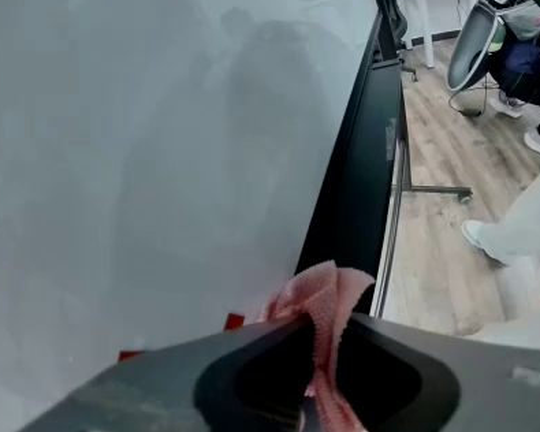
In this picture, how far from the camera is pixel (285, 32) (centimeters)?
Close to 10.7cm.
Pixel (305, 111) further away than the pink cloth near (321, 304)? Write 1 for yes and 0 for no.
1
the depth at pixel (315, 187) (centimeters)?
Pixel (315, 187) sits about 14.4cm away.
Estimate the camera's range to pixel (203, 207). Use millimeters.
Estimated at 83mm.
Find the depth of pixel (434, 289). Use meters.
Close to 0.666m.
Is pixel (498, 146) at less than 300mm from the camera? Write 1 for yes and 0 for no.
0
